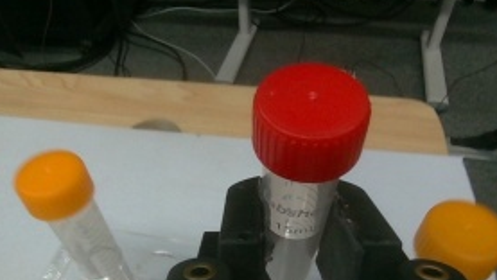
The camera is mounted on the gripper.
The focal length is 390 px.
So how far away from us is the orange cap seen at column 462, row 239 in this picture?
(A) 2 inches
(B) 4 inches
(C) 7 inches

B

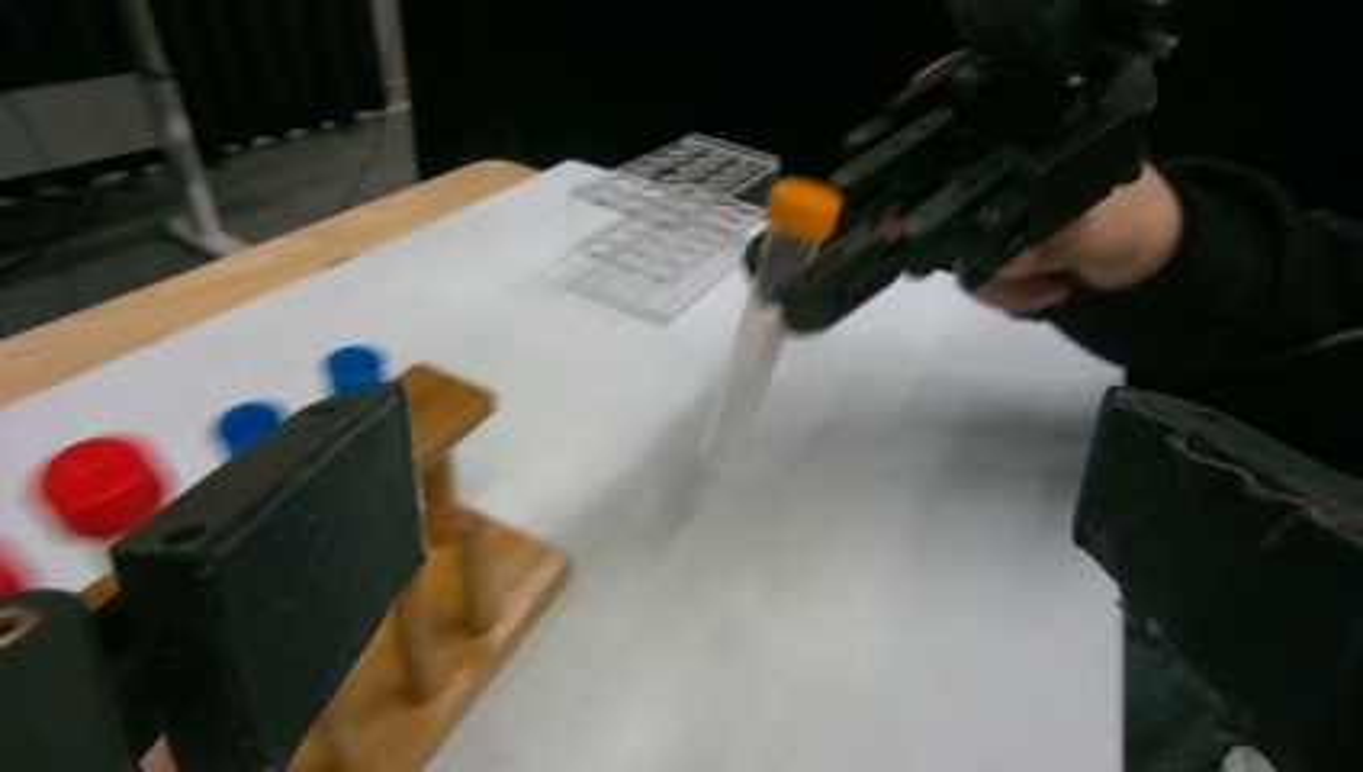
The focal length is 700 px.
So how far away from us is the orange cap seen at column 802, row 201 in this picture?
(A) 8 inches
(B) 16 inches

A

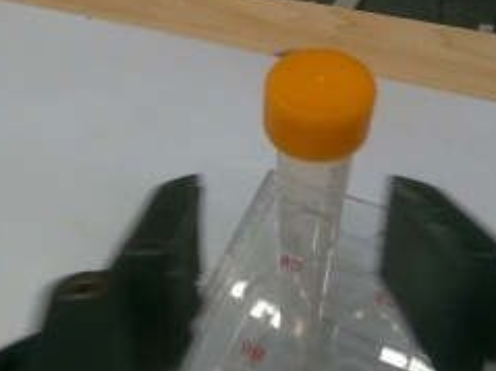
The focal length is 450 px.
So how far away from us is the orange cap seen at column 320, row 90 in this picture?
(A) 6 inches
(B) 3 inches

B

